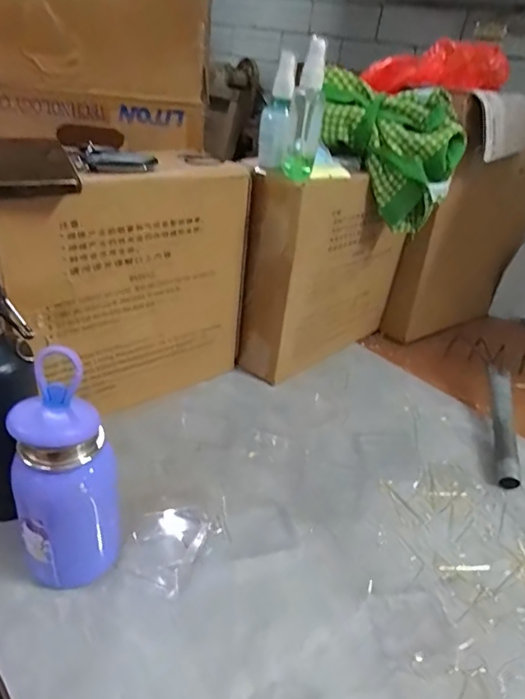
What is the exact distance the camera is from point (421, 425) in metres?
0.659

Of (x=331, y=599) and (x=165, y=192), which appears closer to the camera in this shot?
(x=331, y=599)

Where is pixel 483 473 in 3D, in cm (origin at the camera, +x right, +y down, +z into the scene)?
(26.1, 14.6, 59.4)

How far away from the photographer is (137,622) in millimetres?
398

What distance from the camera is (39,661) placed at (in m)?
0.364

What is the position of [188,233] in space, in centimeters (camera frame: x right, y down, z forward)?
(-8.3, -13.2, 56.7)

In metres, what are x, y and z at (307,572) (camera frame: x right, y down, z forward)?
(0.040, 0.202, 0.453)

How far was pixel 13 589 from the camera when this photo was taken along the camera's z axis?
40.6 cm

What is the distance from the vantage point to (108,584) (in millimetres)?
419

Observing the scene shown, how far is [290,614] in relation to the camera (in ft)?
1.370

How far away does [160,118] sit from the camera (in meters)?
0.712

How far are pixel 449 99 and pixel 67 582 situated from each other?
2.259 ft

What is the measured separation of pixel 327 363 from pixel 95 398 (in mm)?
337

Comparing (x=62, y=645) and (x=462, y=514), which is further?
(x=462, y=514)

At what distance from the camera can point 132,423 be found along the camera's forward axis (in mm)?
589

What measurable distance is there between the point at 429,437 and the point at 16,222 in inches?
20.60

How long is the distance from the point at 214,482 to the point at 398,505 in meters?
0.198

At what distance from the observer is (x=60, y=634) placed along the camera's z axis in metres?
0.383

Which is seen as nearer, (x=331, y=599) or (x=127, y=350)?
(x=331, y=599)

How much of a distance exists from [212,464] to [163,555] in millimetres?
127

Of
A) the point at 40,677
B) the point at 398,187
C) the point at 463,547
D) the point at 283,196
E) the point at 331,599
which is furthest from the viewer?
the point at 398,187

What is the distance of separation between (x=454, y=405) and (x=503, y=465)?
154 millimetres

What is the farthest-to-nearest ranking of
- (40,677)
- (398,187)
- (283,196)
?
(398,187), (283,196), (40,677)
